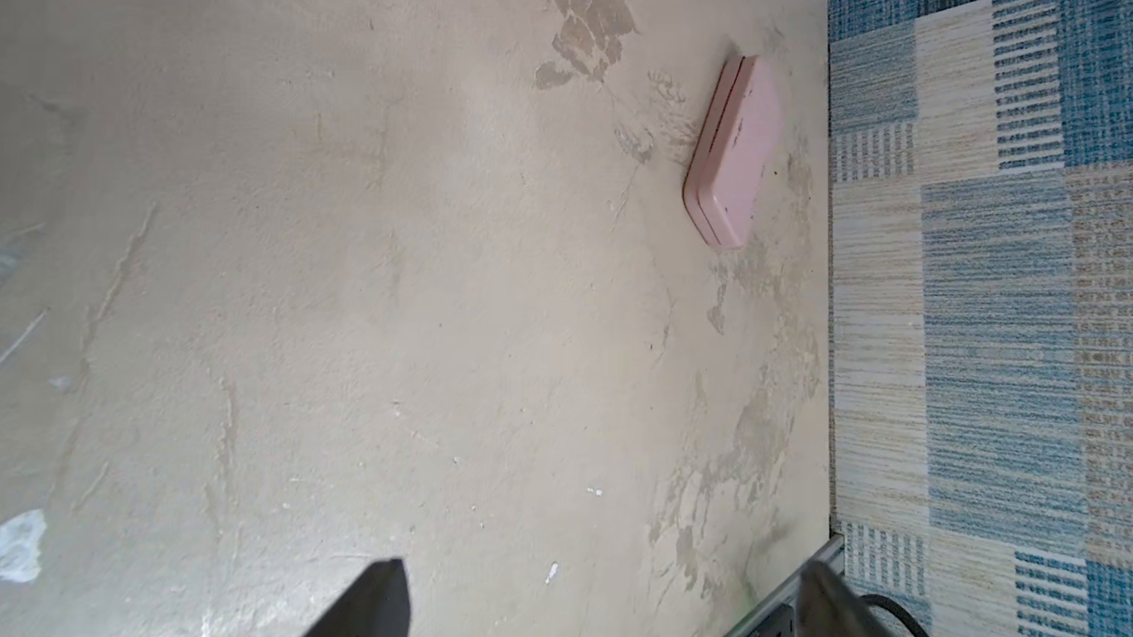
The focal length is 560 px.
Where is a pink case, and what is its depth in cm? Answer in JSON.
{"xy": [743, 126], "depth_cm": 45.1}
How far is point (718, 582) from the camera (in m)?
0.463
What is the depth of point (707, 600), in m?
0.446
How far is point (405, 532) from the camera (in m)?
0.239
